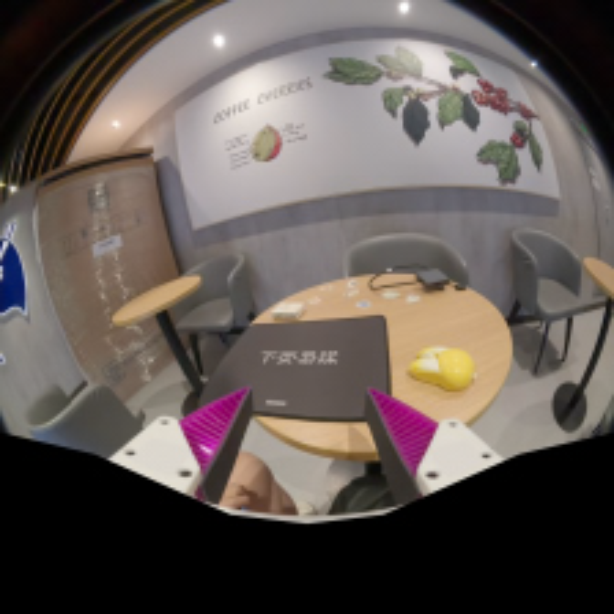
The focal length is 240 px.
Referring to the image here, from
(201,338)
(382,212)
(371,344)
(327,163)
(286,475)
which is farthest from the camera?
(201,338)

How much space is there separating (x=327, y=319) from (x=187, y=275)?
1.59 meters

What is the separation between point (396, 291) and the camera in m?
0.56

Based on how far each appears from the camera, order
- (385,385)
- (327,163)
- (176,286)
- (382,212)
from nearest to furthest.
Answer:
1. (385,385)
2. (176,286)
3. (327,163)
4. (382,212)

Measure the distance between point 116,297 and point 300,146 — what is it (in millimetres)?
1656

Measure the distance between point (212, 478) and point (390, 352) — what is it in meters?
0.34

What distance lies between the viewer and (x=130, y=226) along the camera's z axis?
4.543 feet

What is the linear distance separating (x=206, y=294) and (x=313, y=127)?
1.49 m

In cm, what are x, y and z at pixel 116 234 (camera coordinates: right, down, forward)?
(-141.4, -53.1, 127.9)

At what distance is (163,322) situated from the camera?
3.606 feet

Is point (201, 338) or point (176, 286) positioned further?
point (201, 338)

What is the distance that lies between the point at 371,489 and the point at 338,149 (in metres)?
1.65

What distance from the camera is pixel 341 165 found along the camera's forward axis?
1248 millimetres

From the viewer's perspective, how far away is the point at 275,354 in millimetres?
409

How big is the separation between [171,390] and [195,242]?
4.070 feet

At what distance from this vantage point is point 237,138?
128.0cm

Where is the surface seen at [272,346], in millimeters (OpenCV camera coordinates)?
(-64, 75, 434)

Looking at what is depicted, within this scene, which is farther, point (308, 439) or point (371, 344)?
point (371, 344)

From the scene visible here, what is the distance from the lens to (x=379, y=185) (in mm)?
1249

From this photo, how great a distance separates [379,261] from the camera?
1.22 metres

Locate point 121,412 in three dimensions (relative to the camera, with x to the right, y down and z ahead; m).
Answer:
(-0.689, 0.396, 0.611)

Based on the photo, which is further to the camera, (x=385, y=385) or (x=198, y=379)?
(x=198, y=379)

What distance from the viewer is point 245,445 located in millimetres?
1130
